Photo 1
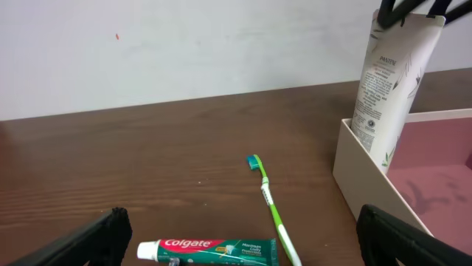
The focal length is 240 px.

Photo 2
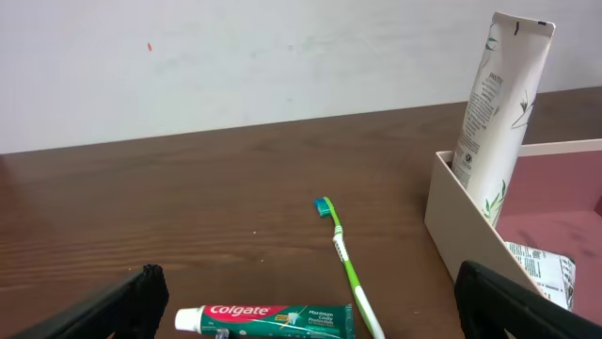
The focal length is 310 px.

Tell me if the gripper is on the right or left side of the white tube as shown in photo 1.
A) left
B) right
A)
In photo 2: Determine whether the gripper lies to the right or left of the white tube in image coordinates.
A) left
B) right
A)
